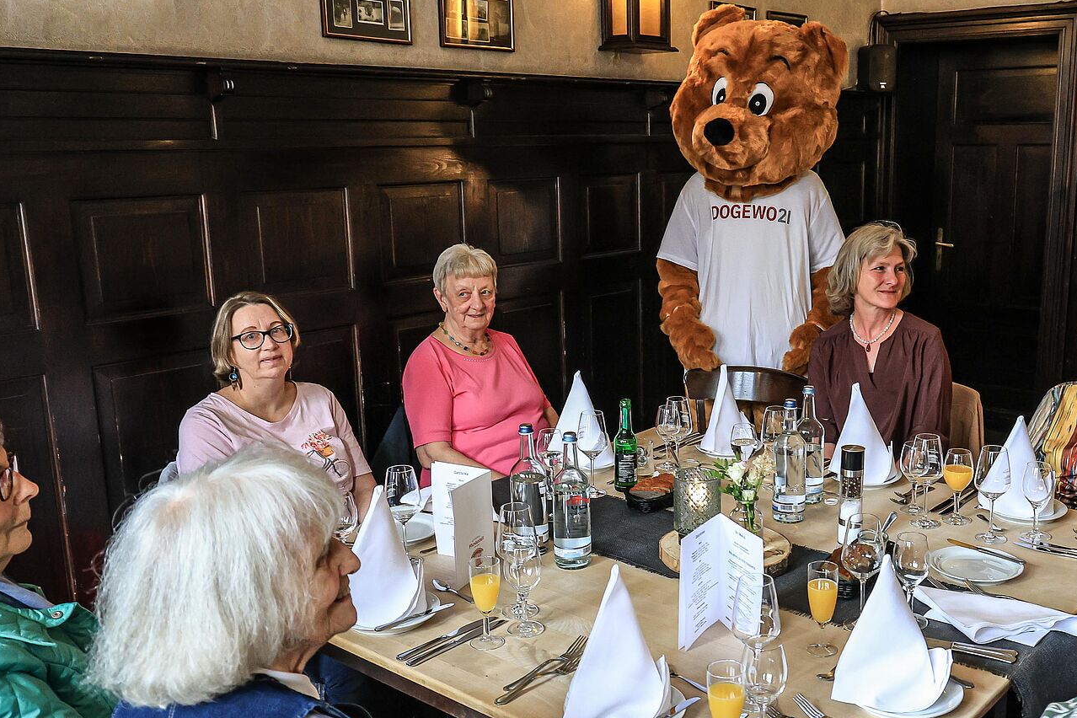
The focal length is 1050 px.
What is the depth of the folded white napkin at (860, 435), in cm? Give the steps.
Endpoints: (852, 384), (896, 479)
Physical size ≈ 27.6 cm
Apparent size = √((896 - 852)² + (479 - 384)²) = 105 px
Depth = focal length · physical size / apparent size = 1050 · 27.6 / 105 = 276.0 cm
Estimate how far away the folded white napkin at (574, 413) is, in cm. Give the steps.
Endpoints: (580, 371), (551, 450)
Physical size ≈ 23.8 cm
Apparent size = √((580 - 551)² + (450 - 371)²) = 84 px
Depth = focal length · physical size / apparent size = 1050 · 23.8 / 84 = 297.5 cm
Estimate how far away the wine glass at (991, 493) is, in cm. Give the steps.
Endpoints: (996, 446), (991, 542)
Physical size ≈ 22.5 cm
Apparent size = √((996 - 991)² + (542 - 446)²) = 96 px
Depth = focal length · physical size / apparent size = 1050 · 22.5 / 96 = 246.1 cm
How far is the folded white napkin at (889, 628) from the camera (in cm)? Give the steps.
Endpoints: (890, 558), (831, 696)
Physical size ≈ 23.7 cm
Apparent size = √((890 - 831)² + (696 - 558)²) = 150 px
Depth = focal length · physical size / apparent size = 1050 · 23.7 / 150 = 165.9 cm
